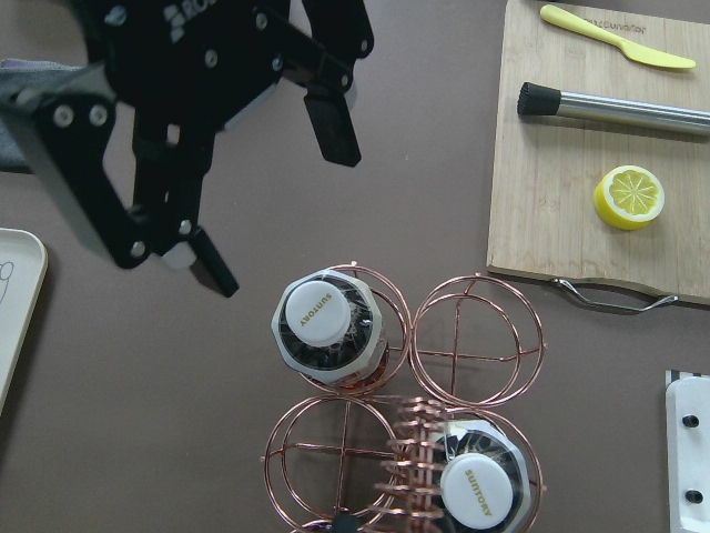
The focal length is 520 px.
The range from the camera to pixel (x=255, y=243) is 49.7 cm.
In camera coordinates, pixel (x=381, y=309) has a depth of 47.8 cm.
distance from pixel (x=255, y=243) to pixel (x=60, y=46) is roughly 32.8 cm
